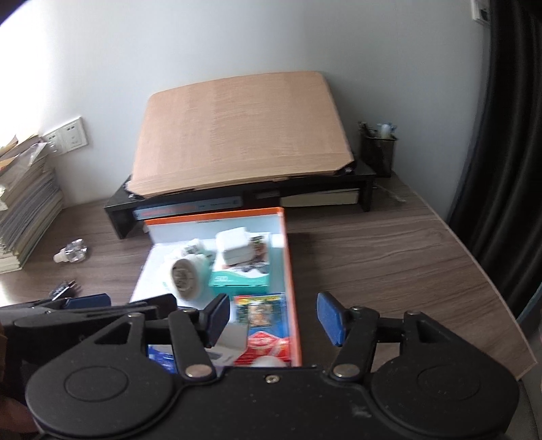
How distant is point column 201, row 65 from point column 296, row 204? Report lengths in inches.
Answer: 14.4 inches
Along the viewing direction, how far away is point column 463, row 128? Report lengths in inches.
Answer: 21.1 inches
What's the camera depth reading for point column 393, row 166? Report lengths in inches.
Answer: 24.1 inches
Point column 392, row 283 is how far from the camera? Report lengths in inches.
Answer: 12.0 inches
